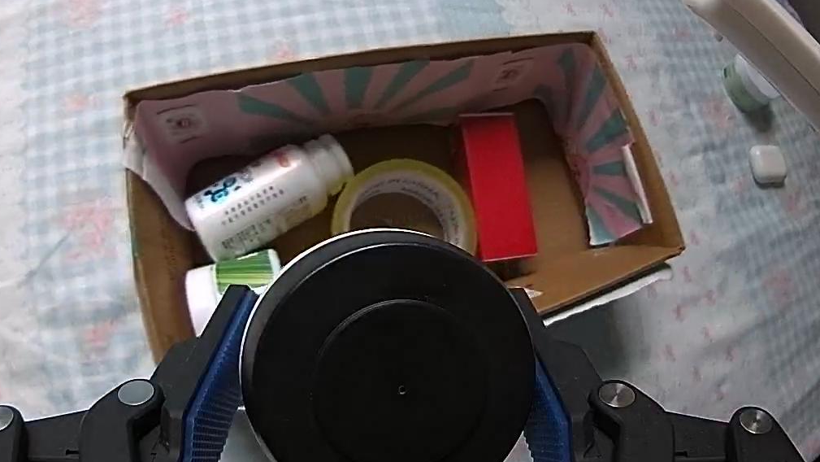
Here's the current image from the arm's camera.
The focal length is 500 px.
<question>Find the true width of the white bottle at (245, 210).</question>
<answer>About 48 mm</answer>
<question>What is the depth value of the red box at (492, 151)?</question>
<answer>About 352 mm</answer>
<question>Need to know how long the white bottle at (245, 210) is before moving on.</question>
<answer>About 107 mm</answer>
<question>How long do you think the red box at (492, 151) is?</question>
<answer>About 108 mm</answer>
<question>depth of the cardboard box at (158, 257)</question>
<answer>About 255 mm</answer>
